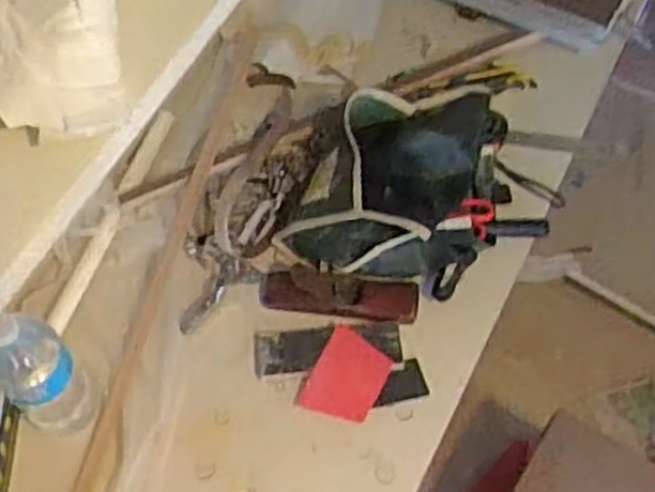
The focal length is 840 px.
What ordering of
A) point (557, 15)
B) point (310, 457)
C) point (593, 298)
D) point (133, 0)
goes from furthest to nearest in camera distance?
point (593, 298)
point (557, 15)
point (310, 457)
point (133, 0)

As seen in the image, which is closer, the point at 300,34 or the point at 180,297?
the point at 180,297

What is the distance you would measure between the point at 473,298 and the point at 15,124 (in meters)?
0.731

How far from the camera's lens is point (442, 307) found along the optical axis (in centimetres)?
106.5

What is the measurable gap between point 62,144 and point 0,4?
0.085m

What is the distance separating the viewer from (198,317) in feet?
3.501

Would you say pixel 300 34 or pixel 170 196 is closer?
pixel 170 196

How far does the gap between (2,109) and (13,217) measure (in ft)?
0.184

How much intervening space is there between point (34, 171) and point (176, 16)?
128mm

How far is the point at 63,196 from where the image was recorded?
1.402 feet

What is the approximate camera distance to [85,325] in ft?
3.434

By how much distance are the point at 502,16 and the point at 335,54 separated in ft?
0.832

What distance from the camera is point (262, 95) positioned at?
4.061ft

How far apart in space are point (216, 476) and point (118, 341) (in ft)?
0.685

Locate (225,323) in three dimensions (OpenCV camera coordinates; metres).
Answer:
(-0.130, 0.099, 1.063)

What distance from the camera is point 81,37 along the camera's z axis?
43.8 cm

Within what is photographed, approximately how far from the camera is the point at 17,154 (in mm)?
437

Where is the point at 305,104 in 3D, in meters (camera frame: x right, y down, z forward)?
(-0.032, -0.207, 1.222)

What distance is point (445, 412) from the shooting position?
3.286ft

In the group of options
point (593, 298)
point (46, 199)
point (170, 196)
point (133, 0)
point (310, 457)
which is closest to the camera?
point (46, 199)

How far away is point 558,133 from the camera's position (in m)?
1.244

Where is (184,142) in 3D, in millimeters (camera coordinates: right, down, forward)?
(-204, -147, 1192)

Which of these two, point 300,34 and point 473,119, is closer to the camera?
point 473,119
